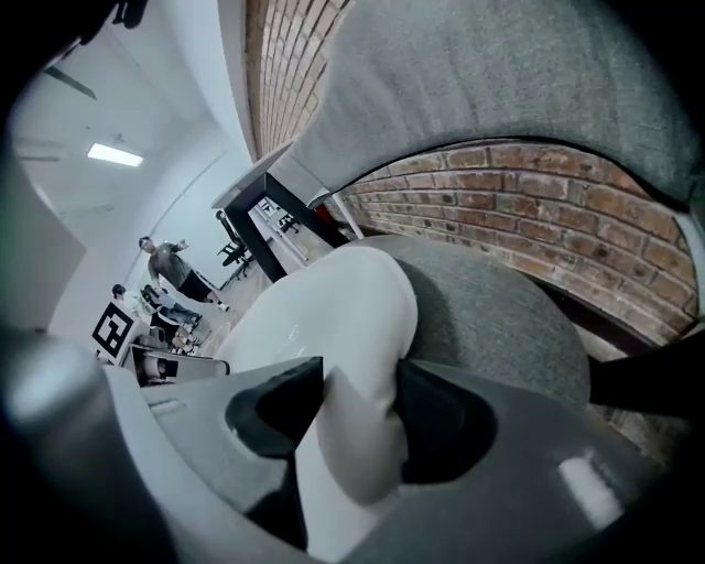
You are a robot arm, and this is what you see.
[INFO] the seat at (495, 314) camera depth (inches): 4.1
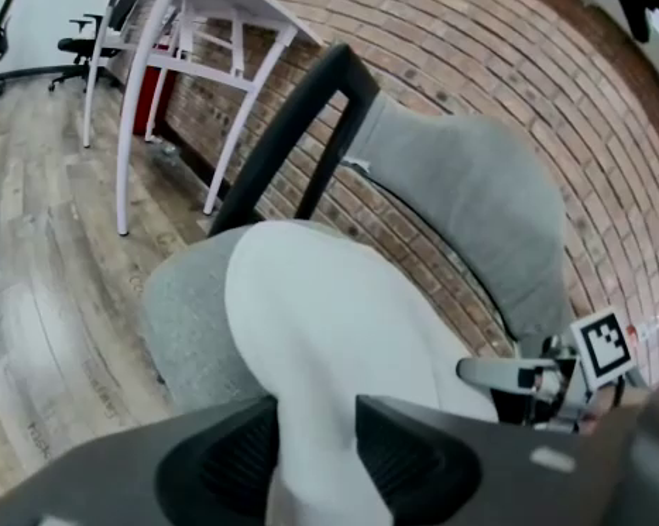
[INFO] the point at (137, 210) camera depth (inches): 24.1
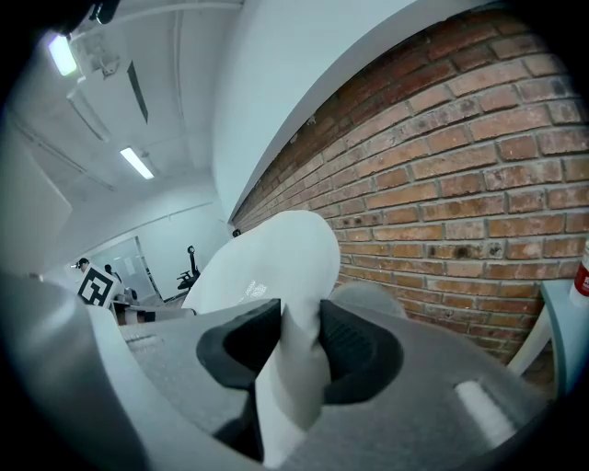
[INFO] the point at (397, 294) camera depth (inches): 18.0
